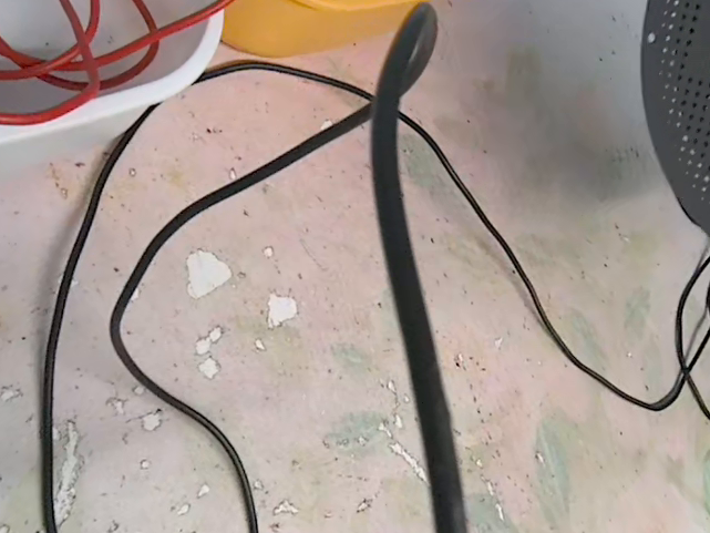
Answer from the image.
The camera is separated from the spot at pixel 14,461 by 27.1 cm.
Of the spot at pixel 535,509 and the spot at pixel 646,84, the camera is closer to the spot at pixel 646,84.
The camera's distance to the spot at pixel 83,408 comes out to 28.6 cm.
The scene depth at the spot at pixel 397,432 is 35.0 cm.
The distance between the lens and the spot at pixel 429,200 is 40.6 cm.
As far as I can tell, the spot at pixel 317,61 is 39.2 cm from the camera.
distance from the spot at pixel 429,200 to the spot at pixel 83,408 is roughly 20.0 cm
